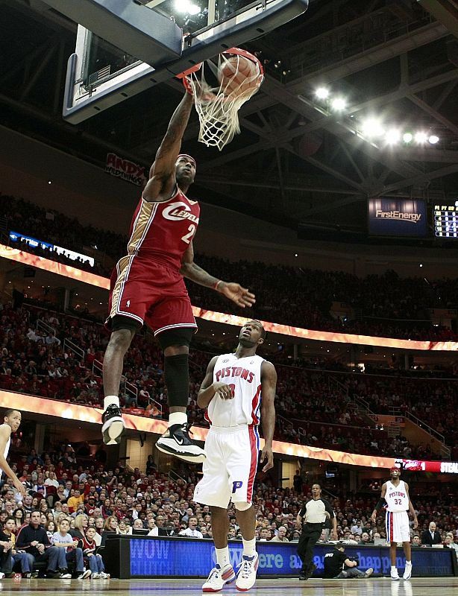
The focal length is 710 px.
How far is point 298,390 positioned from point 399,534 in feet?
66.2

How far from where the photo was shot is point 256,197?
121 feet

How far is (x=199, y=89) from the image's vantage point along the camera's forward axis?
218 inches

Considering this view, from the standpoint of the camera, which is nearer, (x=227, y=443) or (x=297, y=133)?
(x=227, y=443)

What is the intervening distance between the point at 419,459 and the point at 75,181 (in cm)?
1919

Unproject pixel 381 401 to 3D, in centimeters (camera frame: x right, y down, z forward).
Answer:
(744, 504, 3481)

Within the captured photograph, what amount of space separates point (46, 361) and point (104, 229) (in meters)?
11.1

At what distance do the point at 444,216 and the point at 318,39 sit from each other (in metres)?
11.4

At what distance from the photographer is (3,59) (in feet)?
85.5

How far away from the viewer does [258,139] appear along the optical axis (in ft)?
105

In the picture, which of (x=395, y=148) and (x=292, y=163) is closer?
(x=395, y=148)

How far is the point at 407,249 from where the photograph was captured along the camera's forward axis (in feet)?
132

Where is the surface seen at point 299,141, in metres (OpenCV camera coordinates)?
(2.93, -6.50, 29.69)

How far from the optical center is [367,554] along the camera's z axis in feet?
49.4

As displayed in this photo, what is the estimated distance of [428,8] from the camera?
400 inches

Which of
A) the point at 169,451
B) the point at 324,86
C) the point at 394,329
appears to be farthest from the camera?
the point at 394,329

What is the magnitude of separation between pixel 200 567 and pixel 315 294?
2725 centimetres

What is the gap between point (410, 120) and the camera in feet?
92.1

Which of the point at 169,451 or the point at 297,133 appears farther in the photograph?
the point at 297,133

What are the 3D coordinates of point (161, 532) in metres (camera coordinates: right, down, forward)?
(-1.32, 4.60, 14.00)

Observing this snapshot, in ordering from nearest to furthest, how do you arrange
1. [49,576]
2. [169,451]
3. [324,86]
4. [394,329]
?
[169,451]
[49,576]
[324,86]
[394,329]

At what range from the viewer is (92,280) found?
2730 centimetres

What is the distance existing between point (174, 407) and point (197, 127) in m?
23.0
